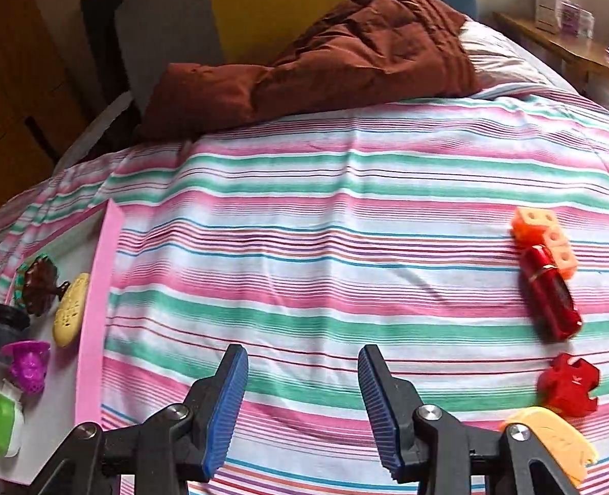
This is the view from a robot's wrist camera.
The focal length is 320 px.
Q1. Camera distance of the red cylinder at (552, 298)?
A1. From the lens, the red cylinder at (552, 298) is about 6.1 inches away.

Q2. Depth check: which is nearer the camera, the orange block at (544, 234) or the rust-brown quilt at (335, 50)?
A2. Of the orange block at (544, 234) and the rust-brown quilt at (335, 50), the camera is closer to the orange block.

Q3. the depth at the spot at (547, 289)?
A3. The distance from the camera to the spot at (547, 289) is 6.3 inches.

Q4. Please compute the straight-line distance between the spot at (196, 186) and the spot at (477, 281).
A4. The spot at (477, 281) lies at a distance from the spot at (196, 186) of about 10.6 inches.

